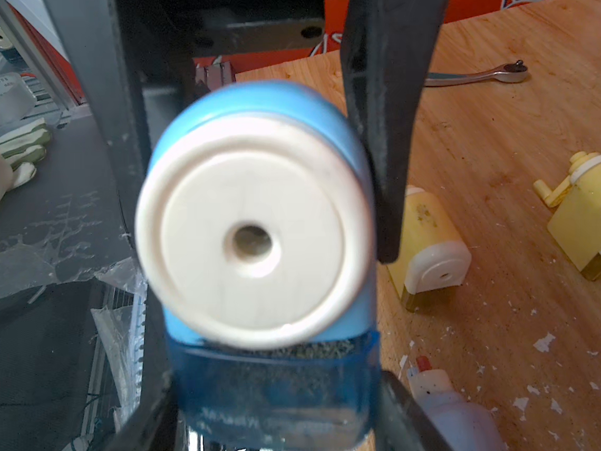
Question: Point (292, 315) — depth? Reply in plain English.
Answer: Close to 7.5 centimeters.

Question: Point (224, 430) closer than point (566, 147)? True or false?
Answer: True.

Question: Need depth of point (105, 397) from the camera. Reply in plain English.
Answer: It's about 32.4 centimeters away.

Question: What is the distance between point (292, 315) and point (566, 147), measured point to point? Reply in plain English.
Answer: Around 48.6 centimeters.

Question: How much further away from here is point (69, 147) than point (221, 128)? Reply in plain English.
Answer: Point (69, 147) sits 46.2 centimeters further back.

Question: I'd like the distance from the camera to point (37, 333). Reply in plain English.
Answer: Maybe 36.4 centimeters.

